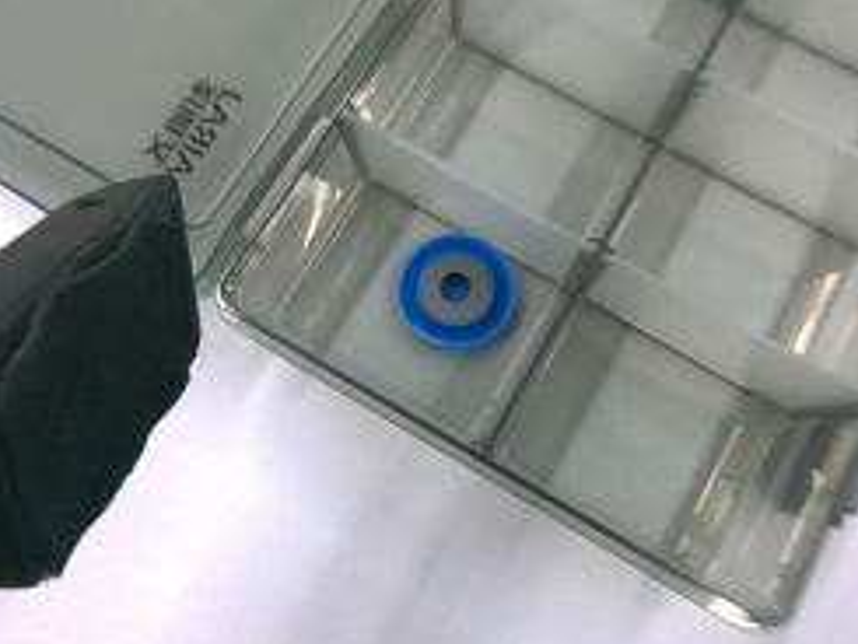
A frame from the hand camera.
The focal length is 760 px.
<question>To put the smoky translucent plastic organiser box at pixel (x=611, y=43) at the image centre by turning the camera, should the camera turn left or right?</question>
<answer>right</answer>
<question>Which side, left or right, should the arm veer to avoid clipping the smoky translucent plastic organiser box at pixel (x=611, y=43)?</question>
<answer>left</answer>
